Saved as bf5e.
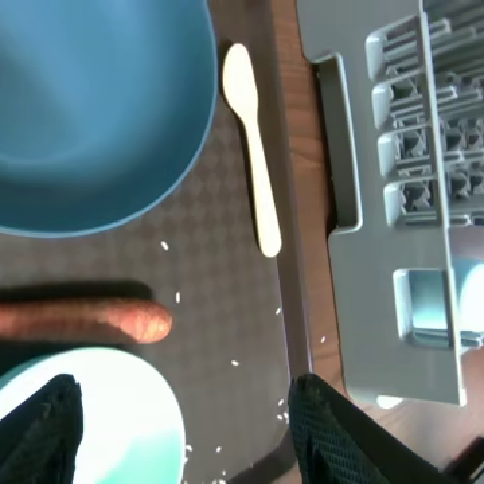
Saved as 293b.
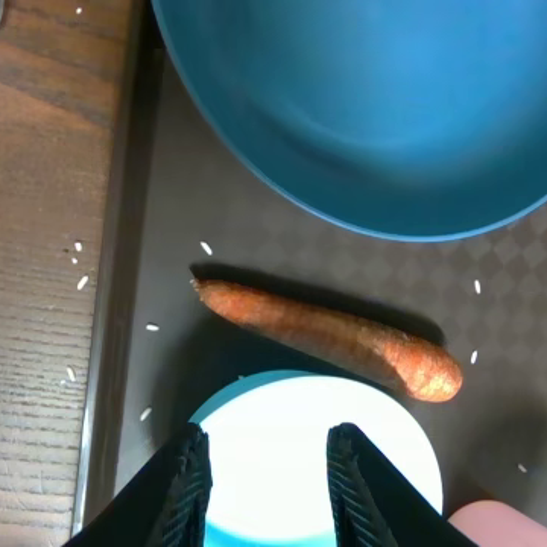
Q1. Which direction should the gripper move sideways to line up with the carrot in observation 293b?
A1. Right

